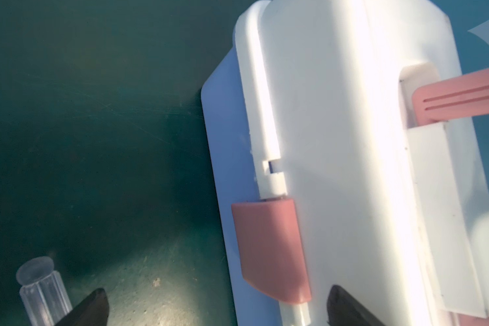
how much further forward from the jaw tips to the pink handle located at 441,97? About 0.052 m.
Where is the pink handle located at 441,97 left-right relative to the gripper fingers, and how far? It's 0.116 m to the right.
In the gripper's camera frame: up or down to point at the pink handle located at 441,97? Go up to aim at the pink handle located at 441,97.
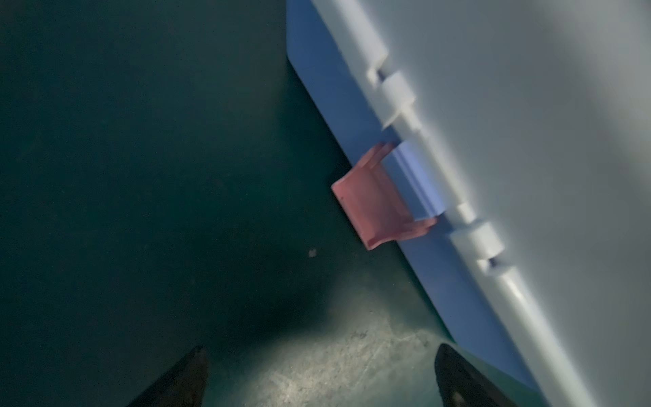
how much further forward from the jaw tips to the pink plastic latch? About 0.068 m.
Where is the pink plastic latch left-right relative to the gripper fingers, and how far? It's 0.030 m to the right.
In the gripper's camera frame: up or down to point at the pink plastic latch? Go up to aim at the pink plastic latch.
